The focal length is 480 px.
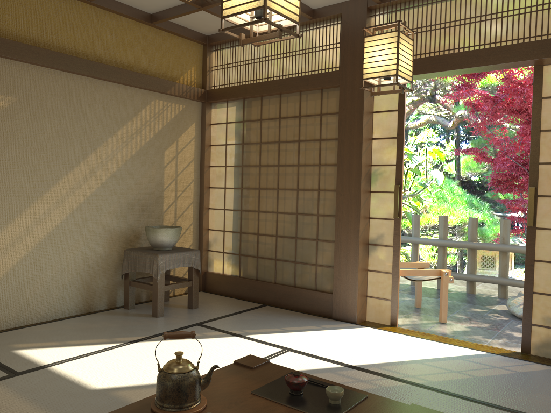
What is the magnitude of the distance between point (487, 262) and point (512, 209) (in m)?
3.27

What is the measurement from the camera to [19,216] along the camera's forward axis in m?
4.02

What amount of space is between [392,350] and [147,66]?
12.0ft

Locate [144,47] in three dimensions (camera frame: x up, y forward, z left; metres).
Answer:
(1.65, 4.95, 1.36)

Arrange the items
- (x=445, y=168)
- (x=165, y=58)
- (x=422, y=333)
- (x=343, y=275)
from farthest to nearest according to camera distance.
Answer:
(x=445, y=168), (x=165, y=58), (x=343, y=275), (x=422, y=333)

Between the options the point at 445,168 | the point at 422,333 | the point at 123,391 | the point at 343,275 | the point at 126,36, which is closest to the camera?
the point at 123,391

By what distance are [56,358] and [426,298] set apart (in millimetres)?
4435

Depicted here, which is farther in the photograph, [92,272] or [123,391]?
[92,272]

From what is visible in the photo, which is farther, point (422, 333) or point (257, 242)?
point (257, 242)

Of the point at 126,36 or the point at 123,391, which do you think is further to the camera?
the point at 126,36

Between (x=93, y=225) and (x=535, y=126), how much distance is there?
3.93 meters

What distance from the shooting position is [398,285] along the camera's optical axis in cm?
436

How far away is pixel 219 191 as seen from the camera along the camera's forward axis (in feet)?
18.3

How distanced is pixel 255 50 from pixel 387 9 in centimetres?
154

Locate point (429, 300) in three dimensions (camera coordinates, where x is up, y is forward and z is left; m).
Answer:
(-1.17, 5.94, -1.92)

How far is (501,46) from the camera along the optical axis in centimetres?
364

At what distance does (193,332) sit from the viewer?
1898mm

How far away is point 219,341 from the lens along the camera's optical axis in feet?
12.4

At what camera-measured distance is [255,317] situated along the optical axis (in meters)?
4.54

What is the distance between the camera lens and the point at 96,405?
261 centimetres

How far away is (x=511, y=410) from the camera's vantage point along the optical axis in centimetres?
270

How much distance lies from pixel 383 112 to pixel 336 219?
3.57 ft

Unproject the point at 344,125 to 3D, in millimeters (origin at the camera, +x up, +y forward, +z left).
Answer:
(763, 4468, -642)
